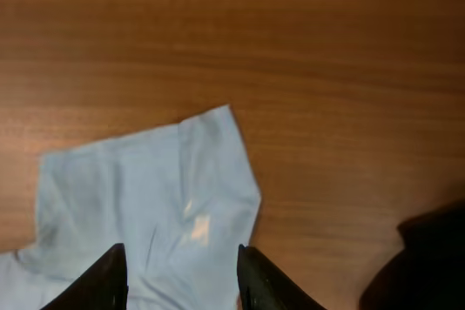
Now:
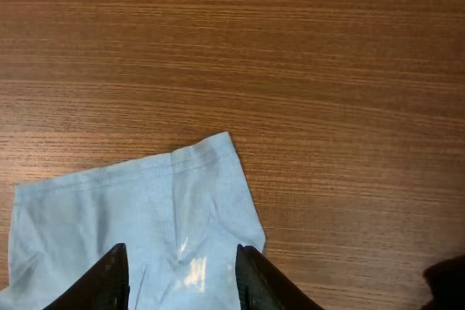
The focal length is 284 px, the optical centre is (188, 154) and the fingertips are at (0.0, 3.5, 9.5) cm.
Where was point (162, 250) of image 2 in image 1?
[170, 209]
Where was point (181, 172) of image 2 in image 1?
[187, 141]
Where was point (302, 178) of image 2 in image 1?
[293, 146]
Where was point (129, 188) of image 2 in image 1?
[141, 155]
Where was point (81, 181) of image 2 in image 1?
[98, 150]
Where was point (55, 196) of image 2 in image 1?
[75, 163]
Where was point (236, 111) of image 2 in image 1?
[235, 87]
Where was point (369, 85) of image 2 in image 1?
[355, 64]
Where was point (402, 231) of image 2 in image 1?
[379, 192]
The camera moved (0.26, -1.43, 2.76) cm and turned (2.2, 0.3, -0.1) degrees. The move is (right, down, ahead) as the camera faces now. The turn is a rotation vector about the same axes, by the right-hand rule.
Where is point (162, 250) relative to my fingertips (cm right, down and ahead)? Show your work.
Match in image 1: (170, 209)
Lens distortion: small
With the camera's turn undone = (170, 209) rotated by (-2.2, -0.3, 0.1) degrees = (168, 220)
Shift in y = 220 - 250 = -30 px
Pixels from centre = 220 - 154 = 66 px
Depth = (focal length * move down - pixels from centre * move ahead) / shift = (284 * (-1.43) - 66 * 2.76) / (-30) = (-406.12 - 182.16) / (-30) = -588.28 / (-30) = 19.6 cm
Right of the camera = (x - centre x) * depth / focal length = (162 - 188) * 19.6 / 284 = -1.8 cm
Down from the camera = (y - centre y) * depth / focal length = (250 - 154) * 19.6 / 284 = 6.6 cm
From the fingertips = (right, down, depth) - fingertips = (-1.8, 6.6, 19.6) - (0.0, 3.5, 9.5) = (-1.8, 3.1, 10.1) cm
Would closing now pinch that exact spot? no
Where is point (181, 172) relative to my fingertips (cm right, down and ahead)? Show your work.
Match in image 1: (187, 141)
Lens distortion: small
With the camera's turn undone = (187, 141) rotated by (-2.2, -0.3, 0.1) degrees = (186, 152)
Shift in y = 152 - 172 = -20 px
Pixels from centre = 152 - 154 = -2 px
Depth = (focal length * move down - pixels from centre * move ahead) / shift = (284 * (-1.43) - (-2) * 2.76) / (-20) = (-406.12 - (-5.52)) / (-20) = -400.6 / (-20) = 20.0 cm
Right of the camera = (x - centre x) * depth / focal length = (181 - 188) * 20.0 / 284 = -0.5 cm
Down from the camera = (y - centre y) * depth / focal length = (172 - 154) * 20.0 / 284 = 1.3 cm
From the fingertips = (right, down, depth) - fingertips = (-0.5, 1.3, 20.0) - (0.0, 3.5, 9.5) = (-0.5, -2.2, 10.5) cm
Would closing now pinch that exact spot? no
